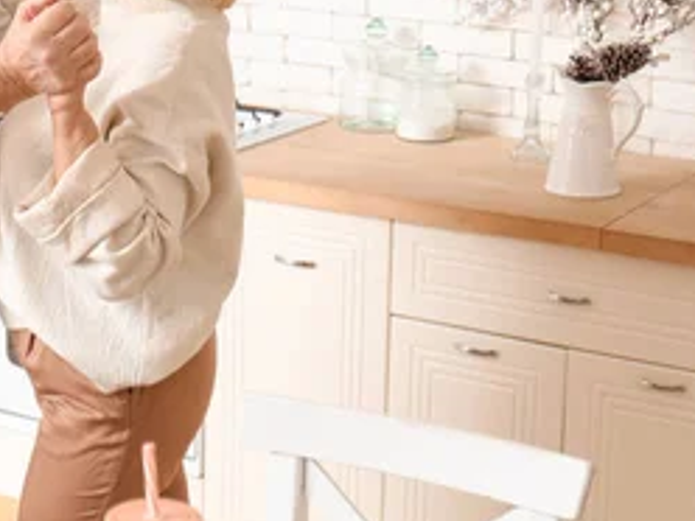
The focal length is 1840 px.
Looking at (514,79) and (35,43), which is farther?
(514,79)

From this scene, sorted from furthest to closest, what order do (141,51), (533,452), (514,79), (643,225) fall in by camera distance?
(514,79) → (643,225) → (141,51) → (533,452)

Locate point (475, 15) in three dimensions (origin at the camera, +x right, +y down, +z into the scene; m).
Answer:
(0.25, -0.48, 3.58)

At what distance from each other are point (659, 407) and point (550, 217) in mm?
351

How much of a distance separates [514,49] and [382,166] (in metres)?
0.42

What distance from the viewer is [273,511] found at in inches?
78.9

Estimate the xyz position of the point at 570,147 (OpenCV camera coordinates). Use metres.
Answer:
(0.38, -0.19, 3.17)

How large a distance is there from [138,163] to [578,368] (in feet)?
3.57

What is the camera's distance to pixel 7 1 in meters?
2.64

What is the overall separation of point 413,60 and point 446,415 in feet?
2.58

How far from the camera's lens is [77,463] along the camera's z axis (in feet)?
7.84

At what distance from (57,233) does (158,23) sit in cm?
30

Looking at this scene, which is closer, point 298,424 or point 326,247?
point 298,424

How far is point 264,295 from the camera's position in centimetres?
332

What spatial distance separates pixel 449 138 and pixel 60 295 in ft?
4.59

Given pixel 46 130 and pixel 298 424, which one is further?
pixel 46 130

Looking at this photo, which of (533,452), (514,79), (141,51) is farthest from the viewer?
(514,79)

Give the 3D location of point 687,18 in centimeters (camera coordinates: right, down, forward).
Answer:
(60, -43, 327)

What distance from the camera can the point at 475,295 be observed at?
3.13 meters

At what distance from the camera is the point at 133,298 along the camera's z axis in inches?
90.8

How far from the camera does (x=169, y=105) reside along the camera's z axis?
226 cm

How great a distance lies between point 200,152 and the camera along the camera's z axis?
2294mm

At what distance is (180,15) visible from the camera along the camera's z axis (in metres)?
2.28
